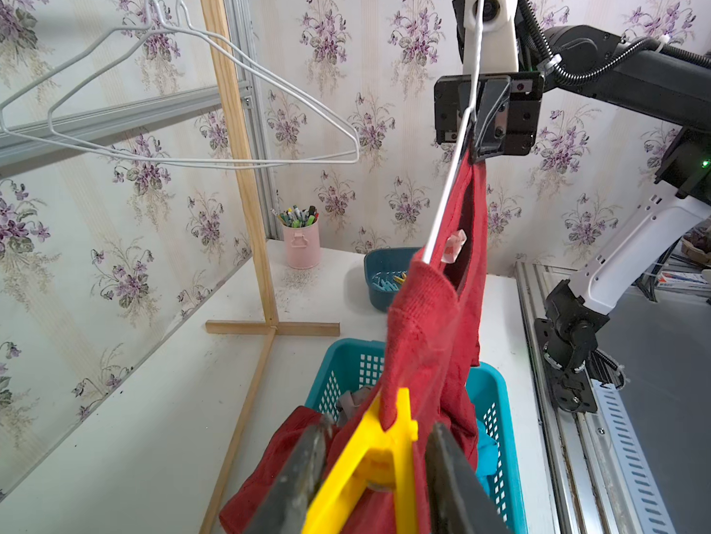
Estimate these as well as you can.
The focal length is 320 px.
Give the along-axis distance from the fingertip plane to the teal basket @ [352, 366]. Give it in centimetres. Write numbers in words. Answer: thirty-two centimetres
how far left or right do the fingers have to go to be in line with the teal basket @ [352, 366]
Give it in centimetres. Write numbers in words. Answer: left four centimetres
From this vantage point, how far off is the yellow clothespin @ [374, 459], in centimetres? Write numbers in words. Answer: nine centimetres
